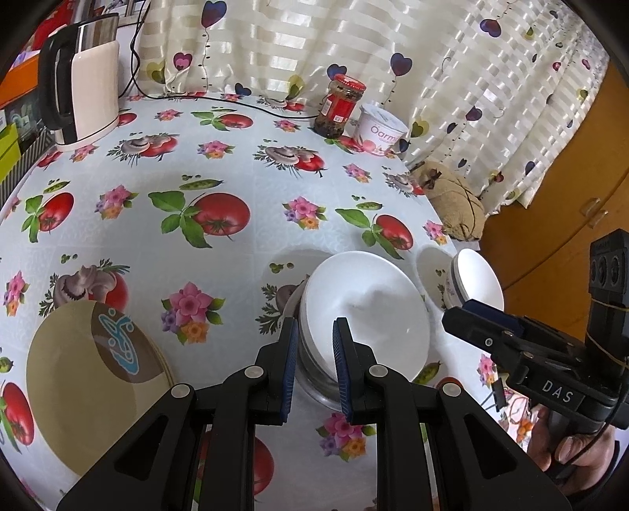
am i right that the surface at (340,83) is further from camera than the surface at (302,418) yep
how far between the surface at (137,299) and the surface at (317,423)
(in m) 0.194
Which one is less deep in the scene, the surface at (484,407) or the surface at (495,233)? surface at (484,407)
Tell me the distance from the viewpoint to the surface at (328,313). (in m) 0.173
At what distance from the camera does the surface at (317,423) appear, in m? 0.177
i need the depth for the surface at (137,299)
(in m) 0.176
